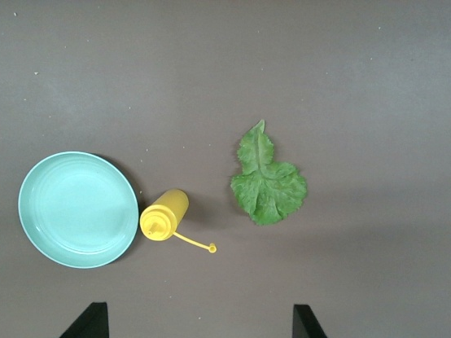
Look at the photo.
[request] Which way must the camera pan, left or right, for the mint-green plate at (78,209) to leave the frame without ever passing the middle?
[reply] right
[request] Tap the yellow squeeze bottle at (161,217) on its left side, camera view. Does the yellow squeeze bottle at (161,217) end up closer or farther, relative to the green lettuce leaf?
[reply] closer
[request] If the gripper was sweeping rightward in the camera view to line up with the green lettuce leaf and stopped now, which describes its error, stopped short or overshot?
[reply] stopped short
[request] If a plan requires the yellow squeeze bottle at (161,217) to be right of the gripper in the camera view, is that requirement met?
[reply] no
